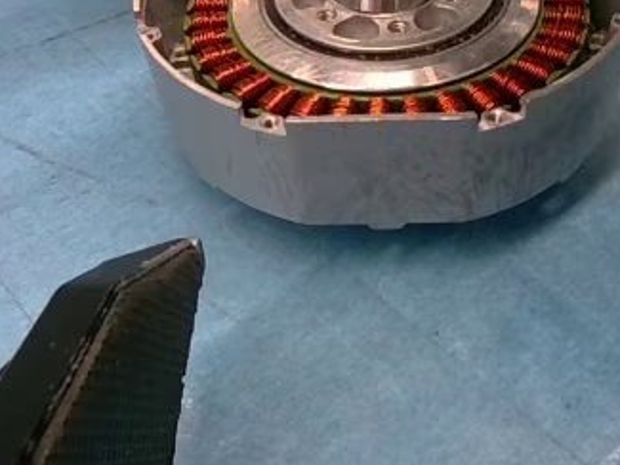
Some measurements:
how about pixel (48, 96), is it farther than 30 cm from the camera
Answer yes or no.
No.
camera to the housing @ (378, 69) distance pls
12.6 cm.
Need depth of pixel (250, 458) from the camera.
11.7 cm.
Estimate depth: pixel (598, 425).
11.3 cm.
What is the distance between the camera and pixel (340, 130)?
11.0 cm.
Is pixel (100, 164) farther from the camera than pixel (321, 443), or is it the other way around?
Pixel (100, 164).
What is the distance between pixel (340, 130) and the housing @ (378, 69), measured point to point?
2.2 cm.
